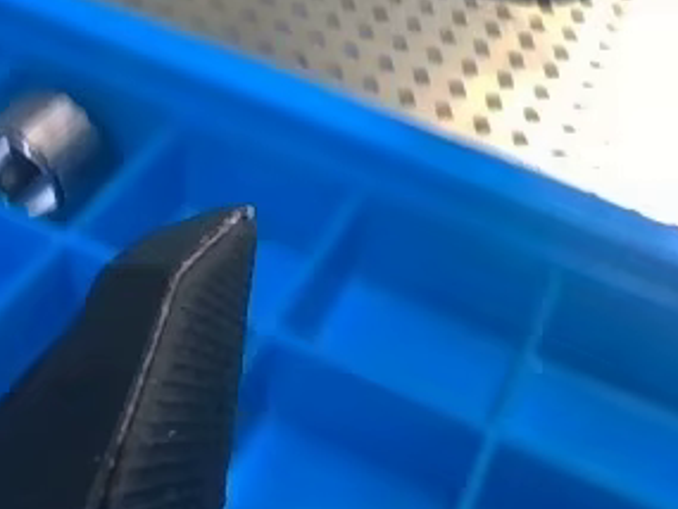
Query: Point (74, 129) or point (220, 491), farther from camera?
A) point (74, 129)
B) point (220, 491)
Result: A
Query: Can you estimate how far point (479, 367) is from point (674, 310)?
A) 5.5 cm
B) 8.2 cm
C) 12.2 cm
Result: A
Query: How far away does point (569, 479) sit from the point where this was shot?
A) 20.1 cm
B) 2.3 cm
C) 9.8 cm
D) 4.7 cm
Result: A
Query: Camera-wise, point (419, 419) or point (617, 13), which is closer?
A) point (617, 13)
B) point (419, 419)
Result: B
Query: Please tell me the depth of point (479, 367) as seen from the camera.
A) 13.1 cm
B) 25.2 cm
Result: B
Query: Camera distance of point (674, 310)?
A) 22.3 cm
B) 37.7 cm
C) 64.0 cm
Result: A
